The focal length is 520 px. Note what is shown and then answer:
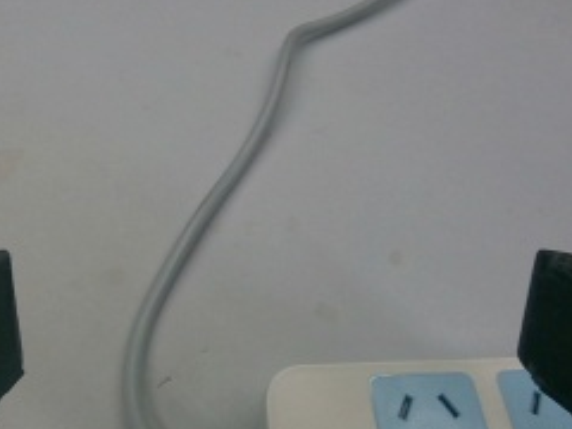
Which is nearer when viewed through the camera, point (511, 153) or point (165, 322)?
point (165, 322)

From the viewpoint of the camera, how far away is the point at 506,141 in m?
0.29

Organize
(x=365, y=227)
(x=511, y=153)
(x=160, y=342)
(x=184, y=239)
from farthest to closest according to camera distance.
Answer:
(x=511, y=153), (x=365, y=227), (x=184, y=239), (x=160, y=342)

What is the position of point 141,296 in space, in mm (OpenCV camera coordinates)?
(-60, 34, 207)

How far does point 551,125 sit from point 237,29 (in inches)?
7.30

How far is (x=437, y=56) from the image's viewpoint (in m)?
0.33

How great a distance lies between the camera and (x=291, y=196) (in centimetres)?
24.8

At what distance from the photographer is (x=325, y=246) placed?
0.23m

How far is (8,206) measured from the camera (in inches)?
8.86

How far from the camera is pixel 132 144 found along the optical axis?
0.840ft

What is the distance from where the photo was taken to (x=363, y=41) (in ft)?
1.07

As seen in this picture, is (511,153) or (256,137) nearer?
(256,137)

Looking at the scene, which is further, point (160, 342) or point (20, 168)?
point (20, 168)

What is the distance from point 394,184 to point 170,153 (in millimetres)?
110

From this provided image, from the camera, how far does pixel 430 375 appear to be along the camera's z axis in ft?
0.57

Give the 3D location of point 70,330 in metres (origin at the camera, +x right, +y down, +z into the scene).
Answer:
(-0.085, 0.046, 0.195)

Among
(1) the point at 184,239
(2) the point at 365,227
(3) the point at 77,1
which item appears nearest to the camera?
(1) the point at 184,239

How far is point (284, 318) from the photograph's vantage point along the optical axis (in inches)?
8.29

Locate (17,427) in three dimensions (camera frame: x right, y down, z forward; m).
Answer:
(-0.095, 0.076, 0.171)

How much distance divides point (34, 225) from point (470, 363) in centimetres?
18.4

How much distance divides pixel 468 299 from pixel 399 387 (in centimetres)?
7.4

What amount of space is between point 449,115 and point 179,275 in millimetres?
173
